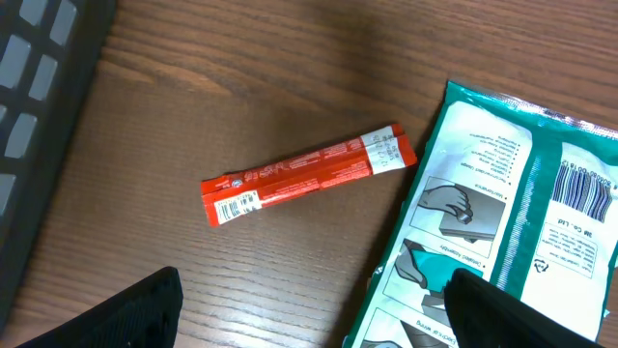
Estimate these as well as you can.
1. Putting the red stick packet seen at column 249, row 189 and the barcode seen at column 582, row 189 in a lunchbox without changing their sideways order in the image, on which side does the red stick packet seen at column 249, row 189 end up: right or left?
left
2. Would shifting the red stick packet seen at column 249, row 189 to the left, in the camera's view, reduce its clearance from the barcode?
no
